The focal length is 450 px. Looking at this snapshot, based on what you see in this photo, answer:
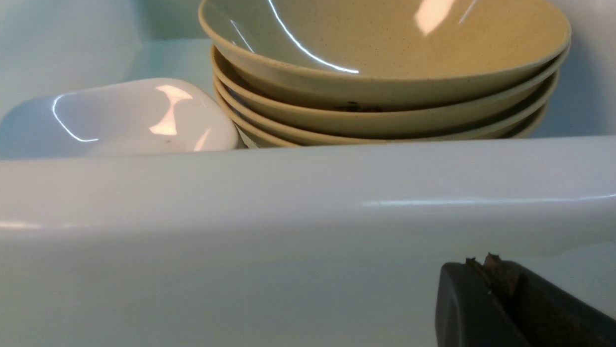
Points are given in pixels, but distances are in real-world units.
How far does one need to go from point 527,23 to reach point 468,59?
0.04m

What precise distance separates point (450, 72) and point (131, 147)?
0.752 ft

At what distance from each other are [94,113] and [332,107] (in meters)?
0.17

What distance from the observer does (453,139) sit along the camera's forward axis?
0.25 metres

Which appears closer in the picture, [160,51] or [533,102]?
[533,102]

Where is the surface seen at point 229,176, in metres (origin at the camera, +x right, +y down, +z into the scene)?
(-0.026, 0.001, 0.146)

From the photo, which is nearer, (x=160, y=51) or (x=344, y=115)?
(x=344, y=115)

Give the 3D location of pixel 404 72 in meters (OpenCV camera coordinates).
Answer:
(0.075, -0.079, 0.352)

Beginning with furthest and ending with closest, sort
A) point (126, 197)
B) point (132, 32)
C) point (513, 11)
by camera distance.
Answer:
point (132, 32) > point (513, 11) > point (126, 197)

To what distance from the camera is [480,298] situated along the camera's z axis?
0.09 metres

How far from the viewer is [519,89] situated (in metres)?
0.24

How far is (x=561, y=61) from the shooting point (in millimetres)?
246

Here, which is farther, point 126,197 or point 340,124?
point 340,124

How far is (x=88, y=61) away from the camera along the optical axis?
0.42 metres

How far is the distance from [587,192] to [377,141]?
0.369 ft

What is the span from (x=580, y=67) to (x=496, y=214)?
0.18 meters

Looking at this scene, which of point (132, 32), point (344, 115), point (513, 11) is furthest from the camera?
point (132, 32)

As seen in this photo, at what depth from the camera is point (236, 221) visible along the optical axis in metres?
0.14

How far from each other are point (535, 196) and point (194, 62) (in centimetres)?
45.7

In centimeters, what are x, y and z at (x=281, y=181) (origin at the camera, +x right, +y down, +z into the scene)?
(-0.9, 0.3, 14.5)

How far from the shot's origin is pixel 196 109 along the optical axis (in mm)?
305

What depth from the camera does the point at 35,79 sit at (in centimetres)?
32.9

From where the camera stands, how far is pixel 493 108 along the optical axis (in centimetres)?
24.3
